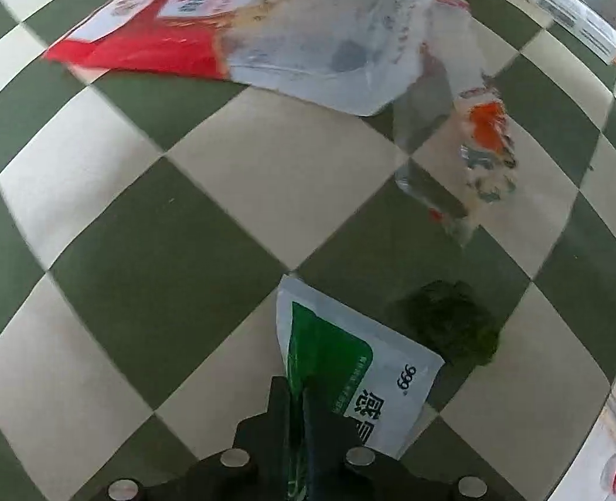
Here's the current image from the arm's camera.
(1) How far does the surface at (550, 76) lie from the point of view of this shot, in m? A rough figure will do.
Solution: 0.21m
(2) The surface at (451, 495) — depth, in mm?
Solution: 61mm
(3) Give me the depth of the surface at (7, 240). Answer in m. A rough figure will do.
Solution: 0.14m
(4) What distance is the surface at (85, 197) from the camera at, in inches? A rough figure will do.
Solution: 6in
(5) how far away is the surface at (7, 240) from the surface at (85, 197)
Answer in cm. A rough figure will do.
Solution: 5cm
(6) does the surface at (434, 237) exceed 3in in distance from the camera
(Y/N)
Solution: Y
